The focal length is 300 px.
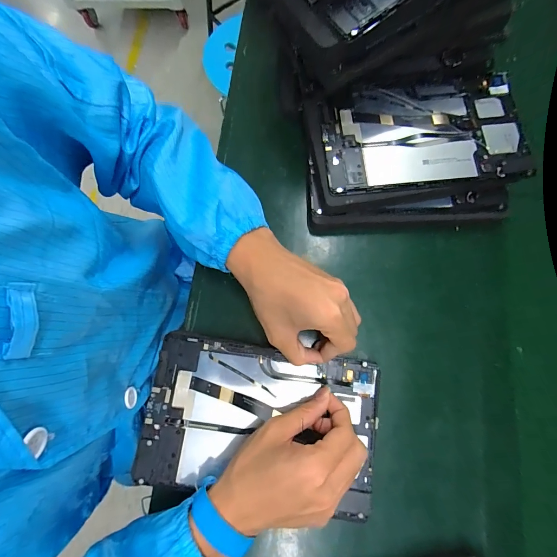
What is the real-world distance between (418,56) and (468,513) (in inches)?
19.46

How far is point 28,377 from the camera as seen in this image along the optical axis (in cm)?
17.0

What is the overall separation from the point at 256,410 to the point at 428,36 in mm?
442

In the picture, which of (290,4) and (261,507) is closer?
(261,507)

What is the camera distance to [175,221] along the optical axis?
11.06 inches

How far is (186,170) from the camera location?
29.2 cm

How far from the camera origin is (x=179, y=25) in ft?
4.58

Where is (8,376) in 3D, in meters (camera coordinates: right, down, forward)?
(-0.144, 0.052, 0.161)

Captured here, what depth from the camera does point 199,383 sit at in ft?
1.09

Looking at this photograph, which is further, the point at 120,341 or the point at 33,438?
the point at 120,341

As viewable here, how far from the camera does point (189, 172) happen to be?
29.0 centimetres

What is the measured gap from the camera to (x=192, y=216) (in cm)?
27.7

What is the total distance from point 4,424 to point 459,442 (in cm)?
39.0

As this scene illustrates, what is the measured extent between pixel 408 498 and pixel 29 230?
40.9 centimetres

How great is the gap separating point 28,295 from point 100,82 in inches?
7.94

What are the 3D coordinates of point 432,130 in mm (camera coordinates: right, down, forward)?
(188, -180, 368)

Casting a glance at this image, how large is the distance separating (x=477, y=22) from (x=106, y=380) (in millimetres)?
525

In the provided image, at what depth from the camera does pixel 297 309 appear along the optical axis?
0.902 feet

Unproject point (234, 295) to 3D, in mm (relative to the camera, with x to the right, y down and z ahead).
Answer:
(-58, 23, 400)

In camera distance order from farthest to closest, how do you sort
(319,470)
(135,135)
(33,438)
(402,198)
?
(402,198), (135,135), (319,470), (33,438)

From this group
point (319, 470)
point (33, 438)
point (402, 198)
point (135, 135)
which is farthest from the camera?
point (402, 198)

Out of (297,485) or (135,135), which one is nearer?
(297,485)

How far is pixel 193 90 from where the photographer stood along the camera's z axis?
1.63 meters
